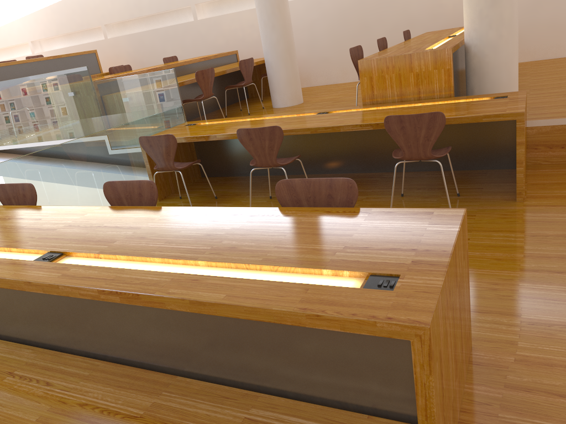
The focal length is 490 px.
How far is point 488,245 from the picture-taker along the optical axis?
9.11 feet

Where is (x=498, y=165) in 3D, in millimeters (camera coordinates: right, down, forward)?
(1733, -371, 3935)

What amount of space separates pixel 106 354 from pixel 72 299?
0.79ft

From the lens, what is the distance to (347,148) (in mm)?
4432

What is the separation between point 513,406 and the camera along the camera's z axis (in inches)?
65.7

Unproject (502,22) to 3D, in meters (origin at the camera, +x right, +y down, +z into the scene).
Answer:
(1.79, -1.54, 3.99)

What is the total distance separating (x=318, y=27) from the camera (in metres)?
7.86

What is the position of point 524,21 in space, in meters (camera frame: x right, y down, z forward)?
(3.27, -2.59, 6.64)

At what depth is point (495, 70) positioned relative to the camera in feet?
13.5

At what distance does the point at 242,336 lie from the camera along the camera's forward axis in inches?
57.8

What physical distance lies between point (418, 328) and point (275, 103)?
5705mm

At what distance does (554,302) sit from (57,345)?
2114 mm

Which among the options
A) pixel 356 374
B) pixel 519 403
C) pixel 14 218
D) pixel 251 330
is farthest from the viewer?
pixel 14 218

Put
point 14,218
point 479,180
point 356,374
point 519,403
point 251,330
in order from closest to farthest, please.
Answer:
point 356,374
point 251,330
point 519,403
point 14,218
point 479,180

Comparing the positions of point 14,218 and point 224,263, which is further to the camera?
point 14,218

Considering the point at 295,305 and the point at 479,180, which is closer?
the point at 295,305

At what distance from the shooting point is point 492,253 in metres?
2.68

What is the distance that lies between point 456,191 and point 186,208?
2.18 meters

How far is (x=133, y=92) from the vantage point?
5236 mm

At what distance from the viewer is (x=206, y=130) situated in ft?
14.5

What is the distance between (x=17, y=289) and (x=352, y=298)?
1.32 m

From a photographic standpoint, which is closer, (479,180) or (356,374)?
(356,374)

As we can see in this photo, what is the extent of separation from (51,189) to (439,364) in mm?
3450
